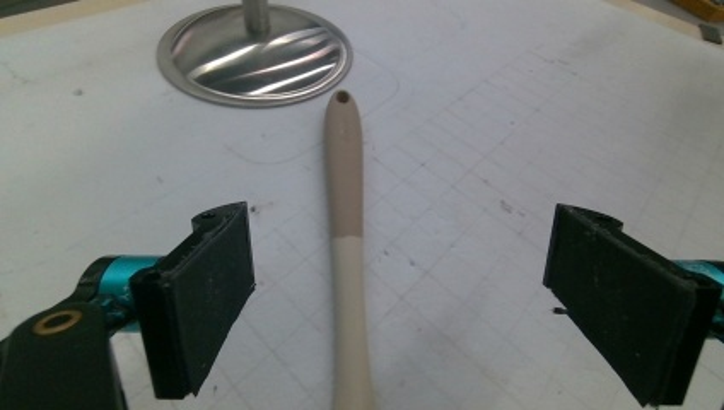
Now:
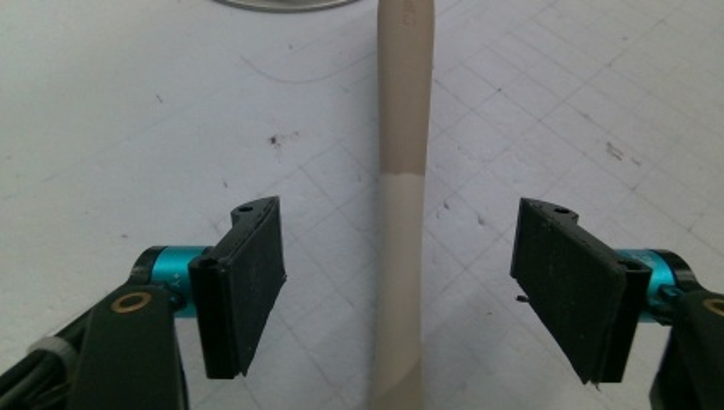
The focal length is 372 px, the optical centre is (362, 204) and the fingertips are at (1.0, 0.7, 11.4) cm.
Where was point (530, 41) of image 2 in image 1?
[444, 126]
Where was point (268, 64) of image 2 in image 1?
[246, 149]
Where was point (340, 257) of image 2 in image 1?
[308, 295]
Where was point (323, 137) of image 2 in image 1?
[292, 205]
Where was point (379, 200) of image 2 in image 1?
[336, 251]
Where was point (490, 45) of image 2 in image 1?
[415, 130]
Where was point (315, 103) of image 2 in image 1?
[284, 179]
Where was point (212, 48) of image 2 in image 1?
[200, 138]
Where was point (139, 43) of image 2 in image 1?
[140, 135]
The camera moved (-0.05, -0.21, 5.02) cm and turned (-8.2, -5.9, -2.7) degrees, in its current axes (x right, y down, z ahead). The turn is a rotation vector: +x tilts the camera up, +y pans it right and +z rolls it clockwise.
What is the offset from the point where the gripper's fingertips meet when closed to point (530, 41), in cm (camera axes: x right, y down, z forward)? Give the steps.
Same point in image 1: (444, 126)
Lens distortion: small
Corrected for the turn = (444, 126) rotated by (8.2, 5.9, 2.7) degrees = (495, 70)
Shift in x = 495 - 530 = -35 px
Pixels from centre = 495 - 362 = 133 px
Depth = (focal length · move right - pixels from centre · move ahead) / shift = (372 · (-0.05) - 133 · 5.02) / (-35) = (-18.6 - 667.66) / (-35) = -686.26 / (-35) = 19.6 cm
Right of the camera = (x - centre x) · depth / focal length = (530 - 362) · 19.6 / 372 = 8.9 cm
Down from the camera = (y - centre y) · depth / focal length = (41 - 204) · 19.6 / 372 = -8.6 cm
Offset = (right, down, depth) - fingertips = (8.9, -8.6, 19.6) - (1.0, 0.7, 11.4) = (7.9, -9.3, 8.2) cm
Between the fingers? no
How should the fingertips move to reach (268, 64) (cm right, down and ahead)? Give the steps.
Same point in image 1: (246, 149)
Lens distortion: small
Corrected for the turn = (246, 149) rotated by (8.2, 5.9, 2.7) degrees = (288, 91)
Shift in y = 91 - 64 = 27 px
Pixels from centre = 91 - 204 = -113 px
Depth = (focal length · move down - pixels from centre · move ahead) / shift = (372 · (-0.21) - (-113) · 5.02) / 27 = (-78.12 - (-567.26)) / 27 = 489.14 / 27 = 18.1 cm
Right of the camera = (x - centre x) · depth / focal length = (268 - 362) · 18.1 / 372 = -4.6 cm
Down from the camera = (y - centre y) · depth / focal length = (64 - 204) · 18.1 / 372 = -6.8 cm
Offset = (right, down, depth) - fingertips = (-4.6, -6.8, 18.1) - (1.0, 0.7, 11.4) = (-5.6, -7.5, 6.7) cm
Between the fingers? no
